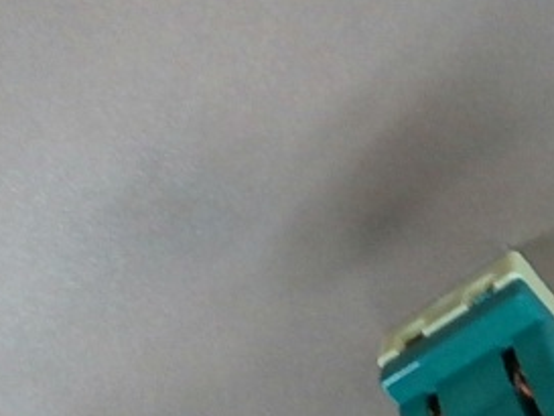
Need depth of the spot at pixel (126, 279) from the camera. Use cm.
About 23.0 cm
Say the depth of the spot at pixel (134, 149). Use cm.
About 21.6 cm
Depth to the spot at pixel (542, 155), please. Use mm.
About 194 mm
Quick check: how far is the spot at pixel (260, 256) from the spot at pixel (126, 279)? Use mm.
About 42 mm
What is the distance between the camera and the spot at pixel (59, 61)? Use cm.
About 21.3 cm
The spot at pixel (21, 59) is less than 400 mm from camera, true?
Yes
